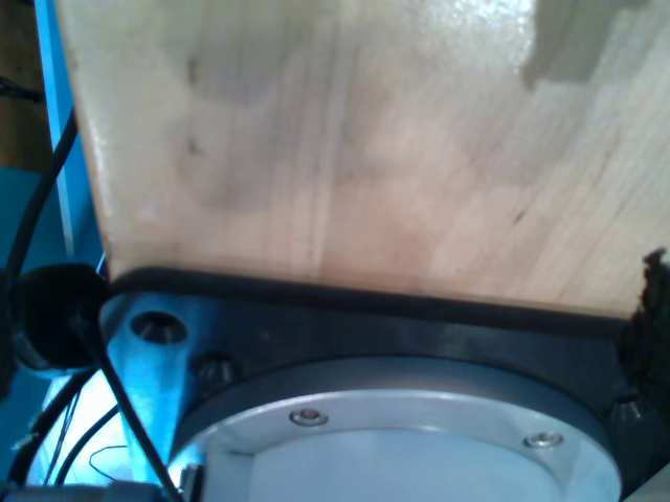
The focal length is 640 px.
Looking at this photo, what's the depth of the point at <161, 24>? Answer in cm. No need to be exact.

9 cm

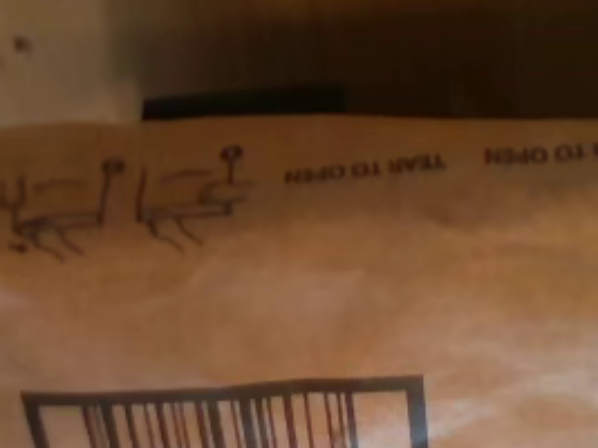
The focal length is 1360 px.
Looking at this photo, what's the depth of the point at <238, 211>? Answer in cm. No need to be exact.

24 cm

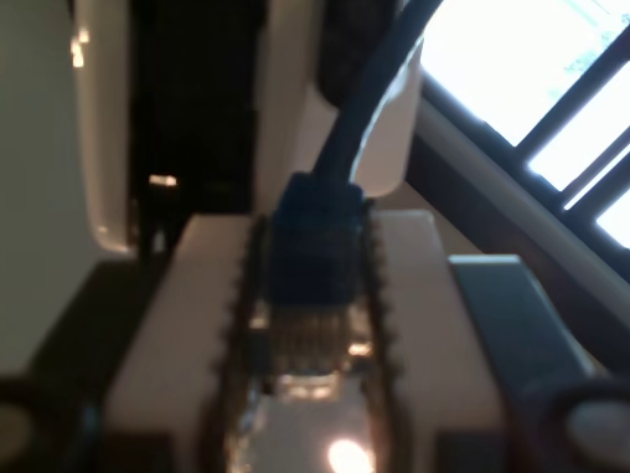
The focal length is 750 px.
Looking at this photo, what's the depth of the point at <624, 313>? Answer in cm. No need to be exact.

303 cm

